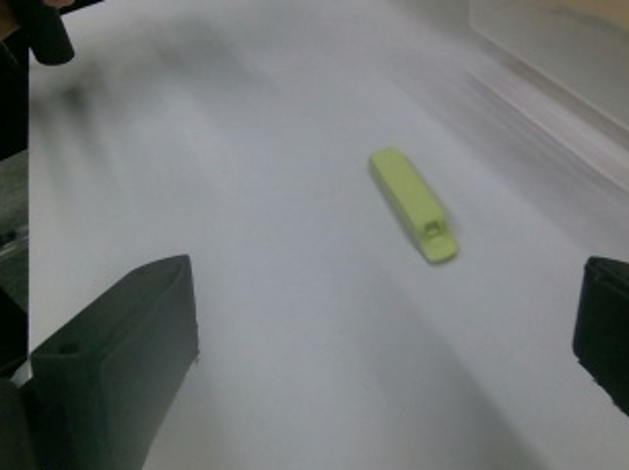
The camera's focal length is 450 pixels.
(1) Find the true width of the small yellow-green stick at x=413, y=205.
Solution: 18 mm
